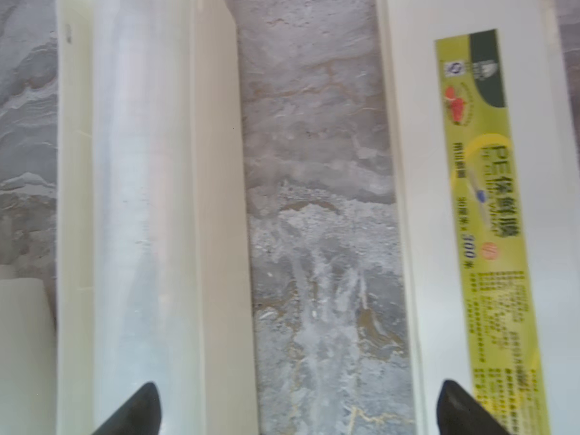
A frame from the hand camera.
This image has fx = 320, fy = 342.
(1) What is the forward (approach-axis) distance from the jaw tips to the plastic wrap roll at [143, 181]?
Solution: Looks like 9.2 cm.
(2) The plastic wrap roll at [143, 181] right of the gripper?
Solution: No.
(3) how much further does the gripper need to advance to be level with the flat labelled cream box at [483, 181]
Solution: Approx. 9.8 cm.
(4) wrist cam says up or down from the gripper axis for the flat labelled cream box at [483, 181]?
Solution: Up, in its own frame.
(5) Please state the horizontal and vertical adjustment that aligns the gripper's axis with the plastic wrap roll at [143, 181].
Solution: It's 8.2 cm to the left and 2.9 cm up.
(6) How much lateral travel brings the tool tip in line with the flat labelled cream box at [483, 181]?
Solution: About 9.4 cm to the right.
